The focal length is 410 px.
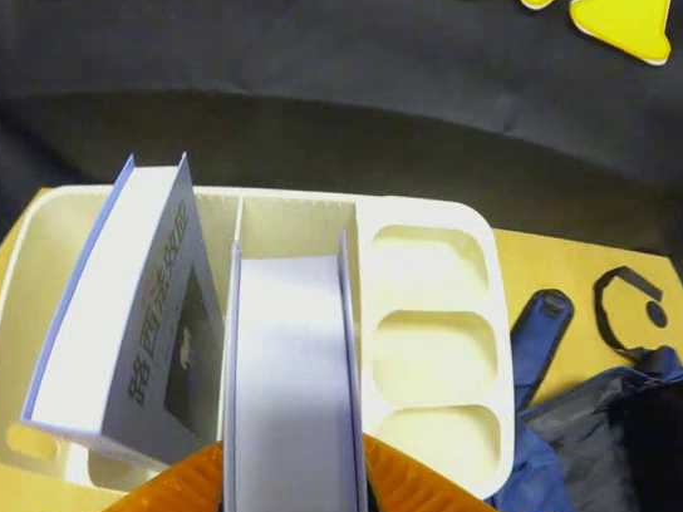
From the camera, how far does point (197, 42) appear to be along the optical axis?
0.352m

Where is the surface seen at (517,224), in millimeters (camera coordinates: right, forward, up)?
(269, 561, 57)

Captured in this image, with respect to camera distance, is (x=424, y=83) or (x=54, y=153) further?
(x=54, y=153)

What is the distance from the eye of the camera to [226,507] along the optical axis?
0.085 metres

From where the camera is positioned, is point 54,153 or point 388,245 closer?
point 388,245

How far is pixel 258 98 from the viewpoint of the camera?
411 mm

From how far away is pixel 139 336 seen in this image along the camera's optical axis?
0.465ft

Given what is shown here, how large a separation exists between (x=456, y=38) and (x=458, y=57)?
2.5 cm

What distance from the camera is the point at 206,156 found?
0.474 meters

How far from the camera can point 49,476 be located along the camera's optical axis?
204mm

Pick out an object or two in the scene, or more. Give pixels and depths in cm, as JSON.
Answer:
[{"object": "bookshelf", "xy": [433, 345], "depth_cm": 26.7}, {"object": "book", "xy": [291, 444], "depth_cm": 10.9}]

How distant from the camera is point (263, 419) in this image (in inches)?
4.50

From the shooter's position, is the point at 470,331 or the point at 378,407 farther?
the point at 470,331

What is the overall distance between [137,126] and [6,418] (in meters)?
0.404

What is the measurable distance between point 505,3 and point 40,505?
2.436 feet

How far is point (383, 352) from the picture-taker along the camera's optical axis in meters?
0.254

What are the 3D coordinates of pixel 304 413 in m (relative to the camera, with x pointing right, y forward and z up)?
(-0.011, 0.117, -0.057)

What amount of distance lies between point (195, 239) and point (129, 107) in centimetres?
30.9
